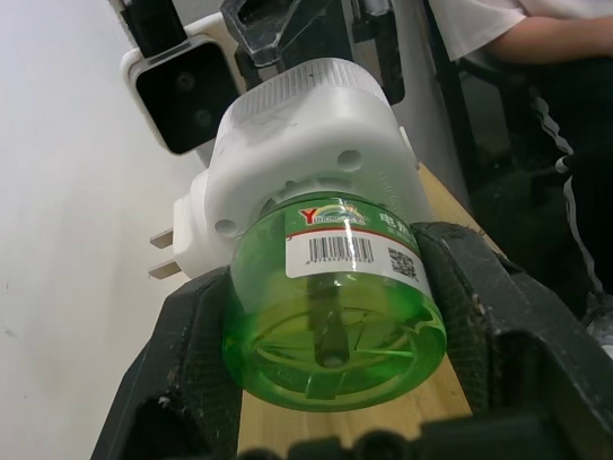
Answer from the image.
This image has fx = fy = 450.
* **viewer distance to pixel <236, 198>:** 103 mm
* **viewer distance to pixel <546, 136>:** 918 mm
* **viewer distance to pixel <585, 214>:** 882 mm
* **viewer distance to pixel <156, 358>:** 69 mm
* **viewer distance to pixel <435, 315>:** 79 mm
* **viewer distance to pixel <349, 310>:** 78 mm
